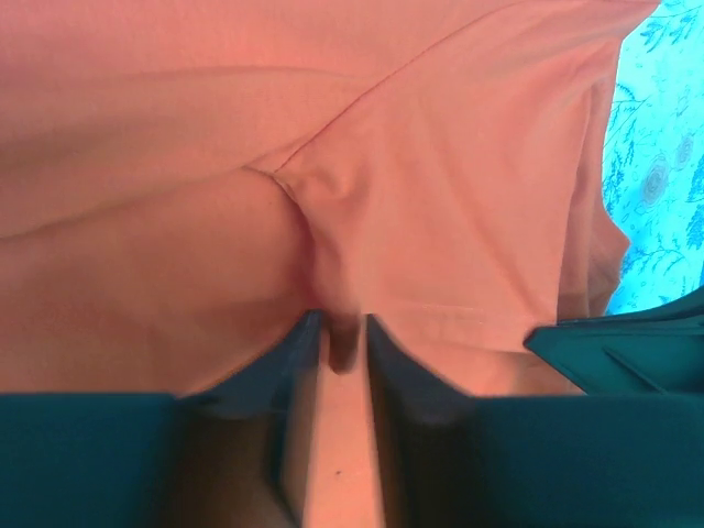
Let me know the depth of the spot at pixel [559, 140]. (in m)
approximately 0.212 meters

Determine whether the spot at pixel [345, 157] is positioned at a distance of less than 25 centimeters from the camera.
yep

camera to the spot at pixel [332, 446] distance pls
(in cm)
approximately 19.5 centimeters

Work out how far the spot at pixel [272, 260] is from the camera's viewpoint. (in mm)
approximately 150 millimeters

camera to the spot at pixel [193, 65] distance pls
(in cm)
approximately 11.7 centimeters

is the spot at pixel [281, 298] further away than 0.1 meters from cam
yep

